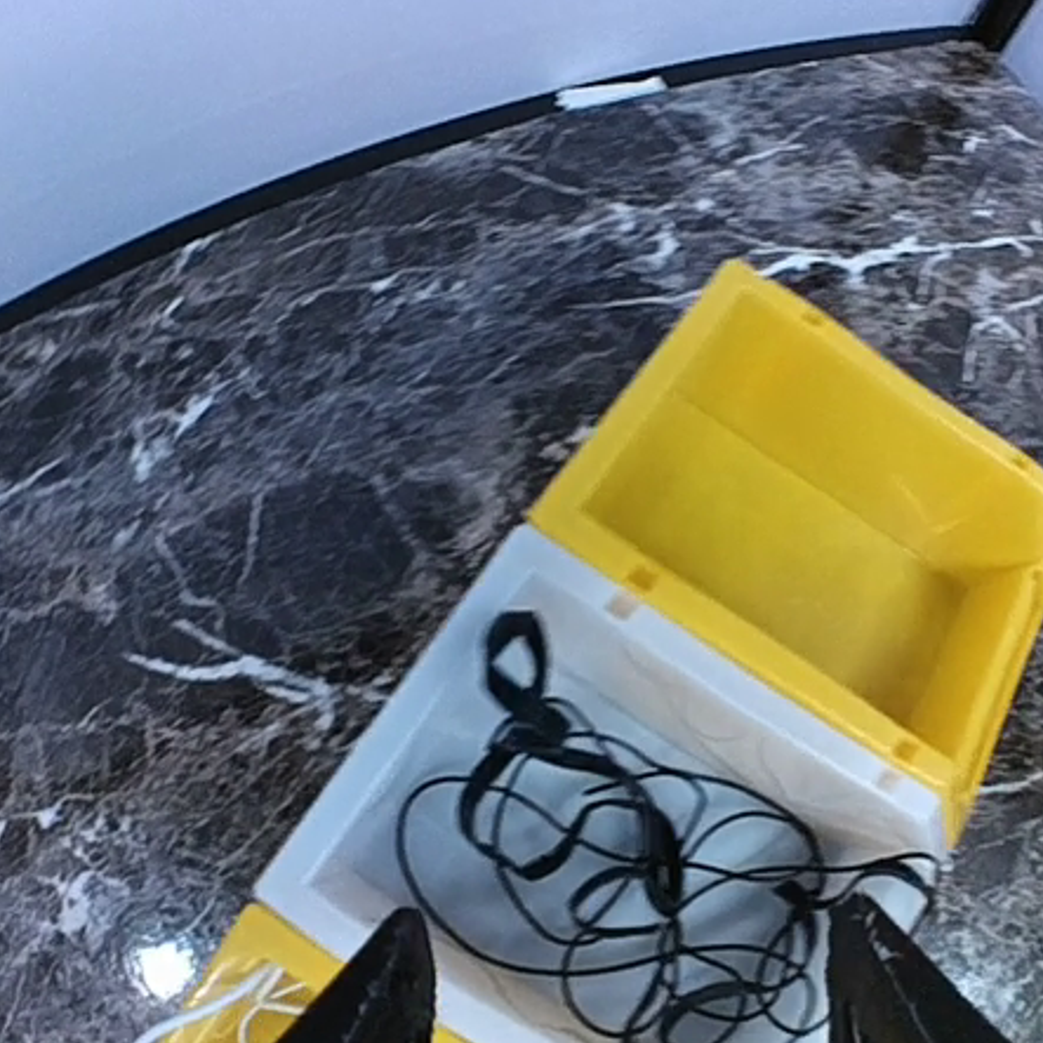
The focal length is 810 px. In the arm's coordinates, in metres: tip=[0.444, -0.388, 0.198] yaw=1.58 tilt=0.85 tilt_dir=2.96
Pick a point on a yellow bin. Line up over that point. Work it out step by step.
Yellow bin: pixel (773, 486)
Where the gripper would land: (524, 886)
Offset right in the picture ≈ 0.096 m
Offset up in the picture ≈ 0.151 m
Picture right, in the arm's axes = (cos(yaw), sin(yaw)) = (cos(1.58), sin(1.58)) = (-0.009, 1.000)
Picture up, in the arm's axes = (-sin(yaw), cos(yaw)) = (-1.000, -0.009)
Move = offset right · picture right + offset up · picture up = 0.096 · (-0.009, 1.000) + 0.151 · (-1.000, -0.009) = (-0.152, 0.095) m
Goal = tip + move = (0.444, -0.388) + (-0.152, 0.095) = (0.292, -0.293) m
Distance to move = √((-0.152)² + 0.095²) = 0.179 m
Already lined up (within 0.02 m)? 0.179 ≥ 0.02, so no
